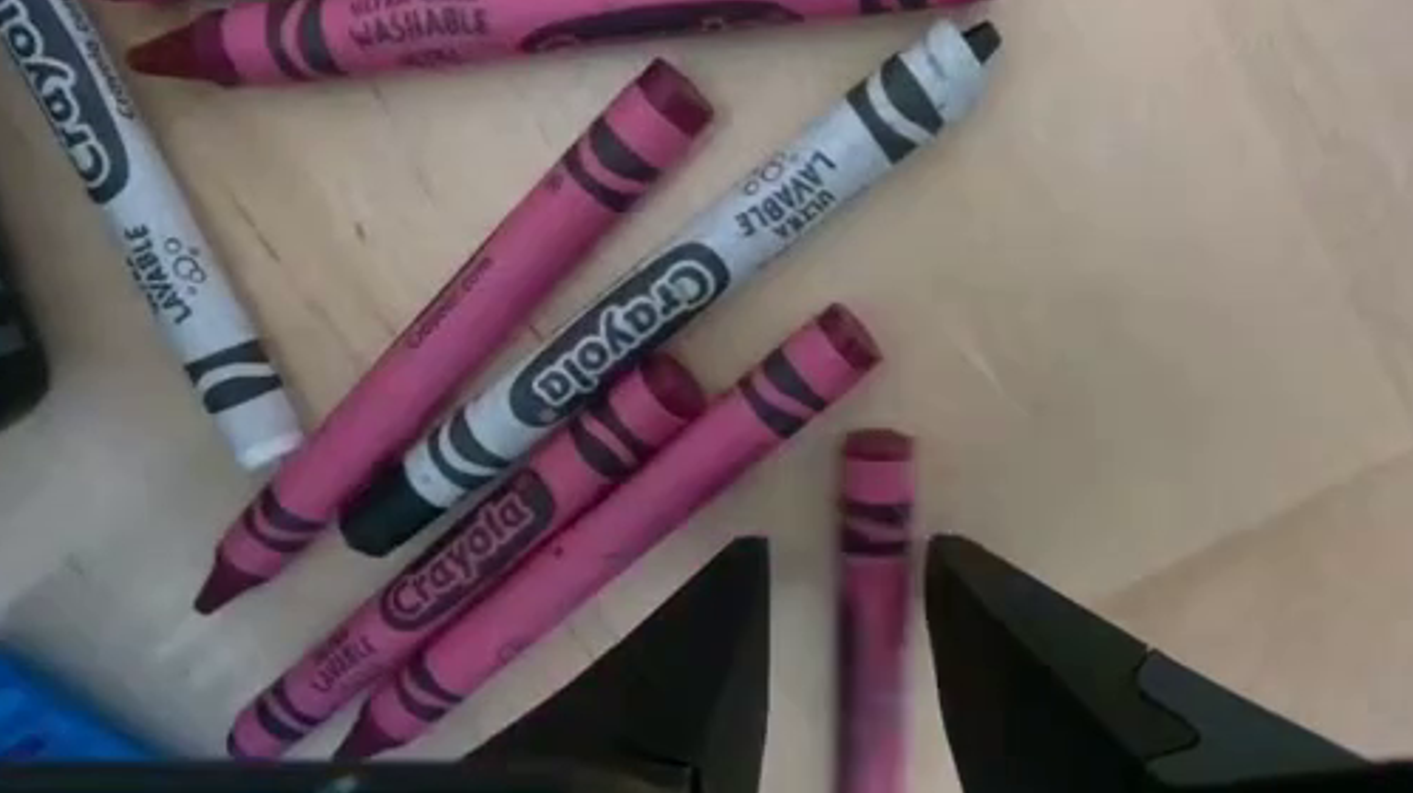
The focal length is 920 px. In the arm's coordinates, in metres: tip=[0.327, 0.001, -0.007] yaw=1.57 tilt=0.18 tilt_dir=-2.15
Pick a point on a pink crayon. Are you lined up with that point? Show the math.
Pink crayon: pixel (819, 363)
Where the gripper would land: (866, 568)
Gap right in the picture ~ -0.006 m
Gap up in the picture ~ 0.026 m
Picture right, in the arm's axes = (cos(yaw), sin(yaw)) = (cos(1.57), sin(1.57)) = (0.001, 1.000)
Picture up, in the arm's axes = (-sin(yaw), cos(yaw)) = (-1.000, 0.001)
Move = gap right * picture right + gap up * picture up = -0.006 * (0.001, 1.000) + 0.026 * (-1.000, 0.001) = (-0.026, -0.006) m
New position = tip + move = (0.327, 0.001) + (-0.026, -0.006) = (0.301, -0.005) m
Distance to move = sqrt((-0.026)**2 + (-0.006)**2) = 0.027 m
Lined up (within 0.02 m)? 0.027 >= 0.02, so no
